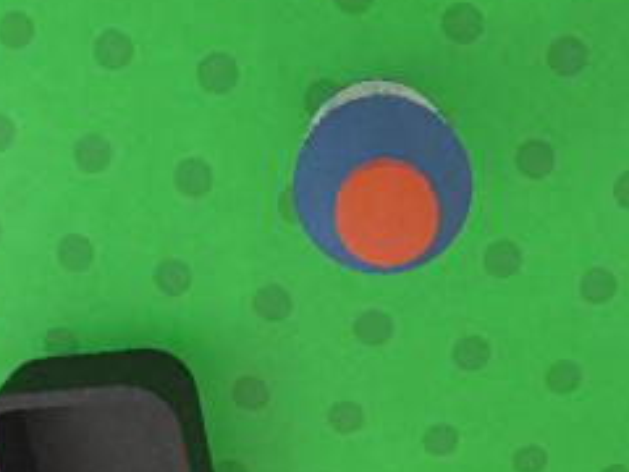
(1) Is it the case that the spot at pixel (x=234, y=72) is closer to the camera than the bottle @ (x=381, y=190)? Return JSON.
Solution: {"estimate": false}
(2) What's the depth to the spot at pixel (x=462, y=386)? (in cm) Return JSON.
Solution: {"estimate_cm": 40.5}
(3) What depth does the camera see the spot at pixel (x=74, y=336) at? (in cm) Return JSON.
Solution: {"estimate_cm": 40.8}
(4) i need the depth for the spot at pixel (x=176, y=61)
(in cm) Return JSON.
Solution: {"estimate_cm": 37.2}
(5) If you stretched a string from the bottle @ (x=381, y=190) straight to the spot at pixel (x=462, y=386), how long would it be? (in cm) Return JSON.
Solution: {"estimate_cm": 18.9}
